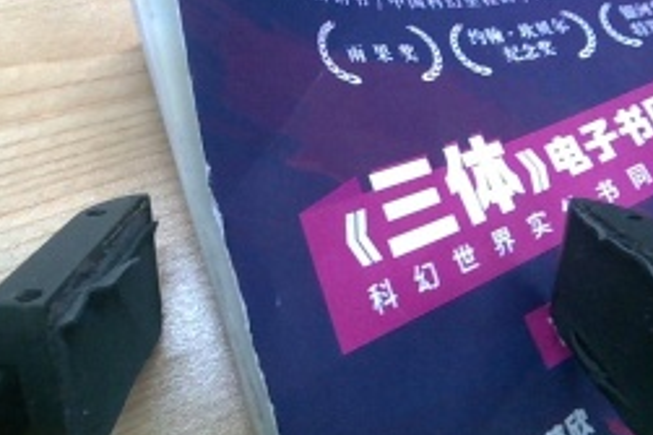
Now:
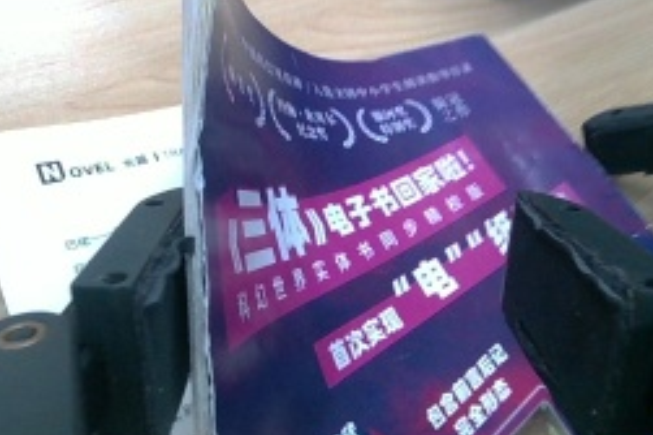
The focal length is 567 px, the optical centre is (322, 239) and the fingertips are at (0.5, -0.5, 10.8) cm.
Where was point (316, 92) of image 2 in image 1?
out of view
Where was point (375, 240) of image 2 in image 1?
[622, 177]
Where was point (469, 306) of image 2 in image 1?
out of view
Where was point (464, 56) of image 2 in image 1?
out of view
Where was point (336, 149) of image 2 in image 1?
[569, 63]
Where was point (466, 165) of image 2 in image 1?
out of view
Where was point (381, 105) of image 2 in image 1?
out of view
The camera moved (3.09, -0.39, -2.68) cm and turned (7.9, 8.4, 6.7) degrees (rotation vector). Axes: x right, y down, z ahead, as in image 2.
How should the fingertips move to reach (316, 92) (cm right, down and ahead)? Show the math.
Match in image 1: out of view, so can't triangulate
Depth ≈ 18.1 cm
Right of the camera = (x − centre x) × depth ÷ focal length = (316 − 322) × 18.1 ÷ 567 = -0.2 cm
Down from the camera = (y − centre y) × depth ÷ focal length = (92 − 239) × 18.1 ÷ 567 = -4.7 cm
Offset = (right, down, depth) − fingertips = (-0.2, -4.7, 18.1) − (0.5, -0.5, 10.8) = (-0.7, -4.2, 7.3) cm
Would the fingertips close on that exact spot? no
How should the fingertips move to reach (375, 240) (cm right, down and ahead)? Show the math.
Match in image 1: (622, 177)
Lens distortion: small
With the camera's turn undone = (622, 177) rotated by (-7.9, -8.4, -6.7) degrees = (517, 229)
Parallax in x = 517 − 375 = 142 px
Pixels from centre = 517 − 322 = 195 px
Depth = (focal length × move right − pixels from centre × move ahead) ÷ parallax = (567 × 3.09 − 195 × (-2.68)) ÷ 142 = (1752.03 − (-522.6)) ÷ 142 = 2274.63 ÷ 142 = 16.0 cm
Right of the camera = (x − centre x) × depth ÷ focal length = (375 − 322) × 16.0 ÷ 567 = 1.5 cm
Down from the camera = (y − centre y) × depth ÷ focal length = (240 − 239) × 16.0 ÷ 567 = 0.0 cm
Offset = (right, down, depth) − fingertips = (1.5, 0.0, 16.0) − (0.5, -0.5, 10.8) = (1.0, 0.5, 5.2) cm
Would the fingertips close on that exact spot? no
